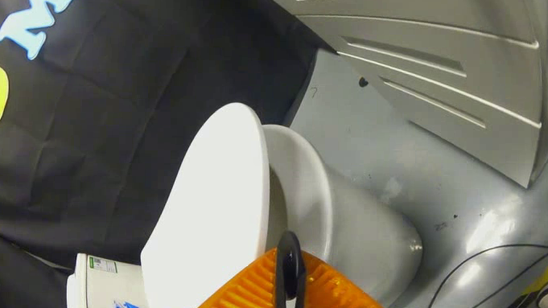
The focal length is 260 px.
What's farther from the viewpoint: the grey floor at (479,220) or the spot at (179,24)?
That's the spot at (179,24).
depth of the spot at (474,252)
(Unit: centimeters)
Around 29.5 cm.
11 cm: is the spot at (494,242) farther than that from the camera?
yep
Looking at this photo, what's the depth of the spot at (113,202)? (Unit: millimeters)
956 mm.
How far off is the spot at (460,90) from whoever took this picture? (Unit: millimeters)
217 mm from the camera.
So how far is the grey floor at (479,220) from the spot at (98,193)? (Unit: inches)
Just about 47.9 in.
